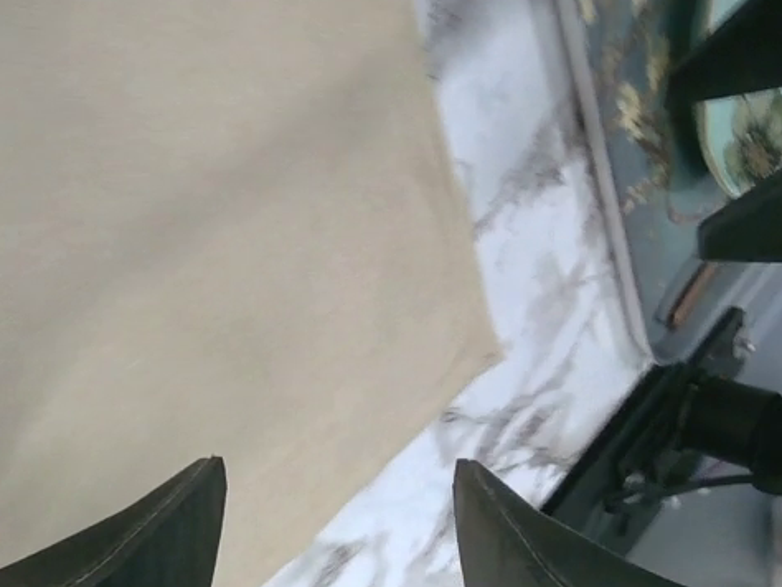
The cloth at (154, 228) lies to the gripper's left.
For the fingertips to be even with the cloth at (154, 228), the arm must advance 0.09 m.
